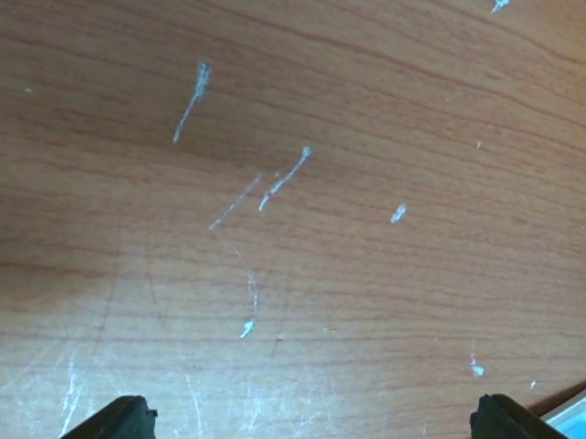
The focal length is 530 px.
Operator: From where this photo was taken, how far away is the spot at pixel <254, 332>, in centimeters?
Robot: 14.1
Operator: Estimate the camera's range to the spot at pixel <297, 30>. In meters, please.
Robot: 0.128
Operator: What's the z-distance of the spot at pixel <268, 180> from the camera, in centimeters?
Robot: 13.3
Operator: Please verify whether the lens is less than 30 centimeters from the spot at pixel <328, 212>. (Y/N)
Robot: Y.
